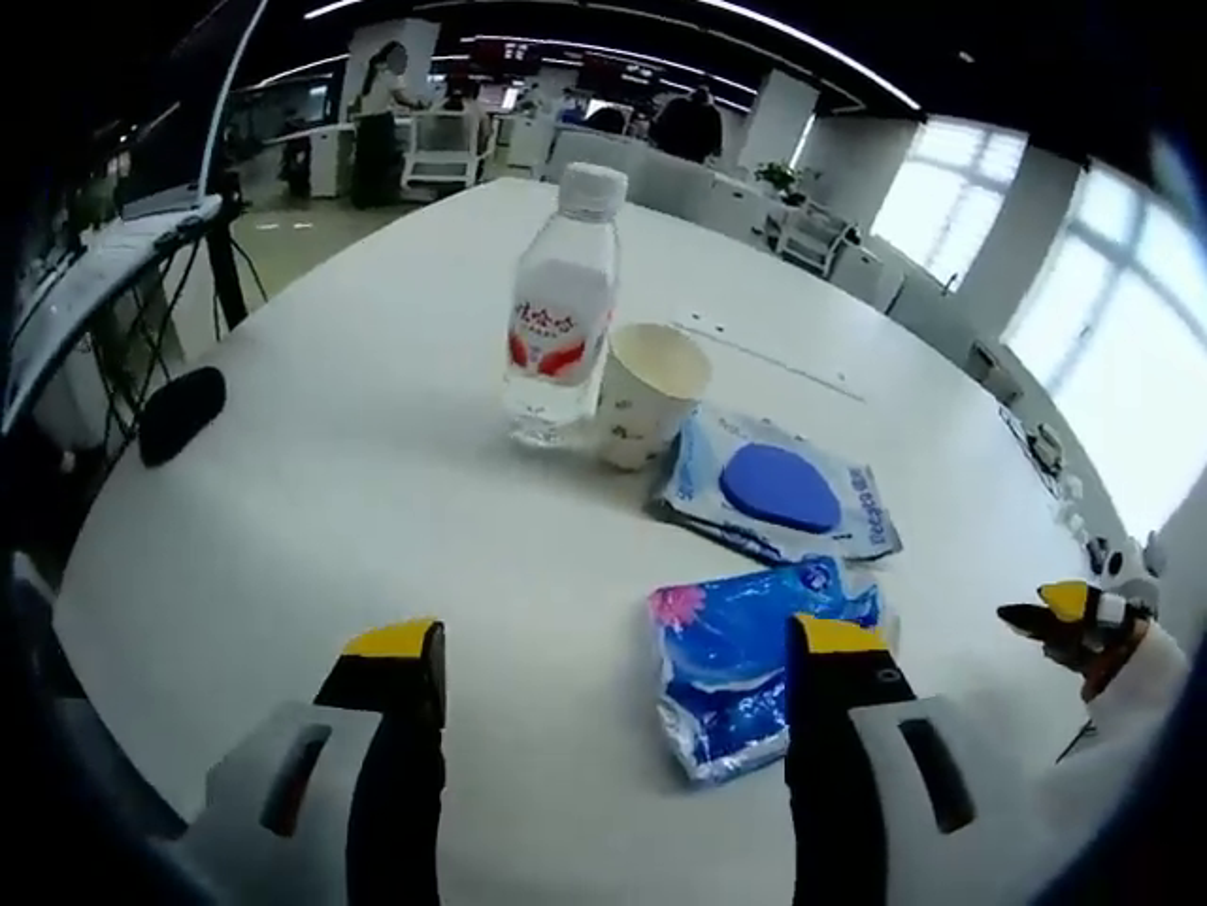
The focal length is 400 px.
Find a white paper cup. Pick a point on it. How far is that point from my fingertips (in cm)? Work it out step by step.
Where the fingertips would meet: pixel (607, 604), depth ≈ 12.4 cm
White paper cup: pixel (655, 369), depth ≈ 24.5 cm
Ahead = object depth - fingertip depth = 24.5 - 12.4 = 12.1 cm
Right of the fingertips ≈ 2.7 cm
Down from the fingertips ≈ -10.1 cm
Total distance = √(ahead² + right² + down²) = √(12.1² + 2.7² + (-10.1)²) = 16.0 cm
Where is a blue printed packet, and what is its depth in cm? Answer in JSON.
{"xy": [689, 501], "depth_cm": 25.3}
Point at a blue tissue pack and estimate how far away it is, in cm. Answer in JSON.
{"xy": [719, 631], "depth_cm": 18.8}
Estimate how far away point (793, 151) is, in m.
3.66
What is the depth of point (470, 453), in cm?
24.7
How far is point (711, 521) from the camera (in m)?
0.25
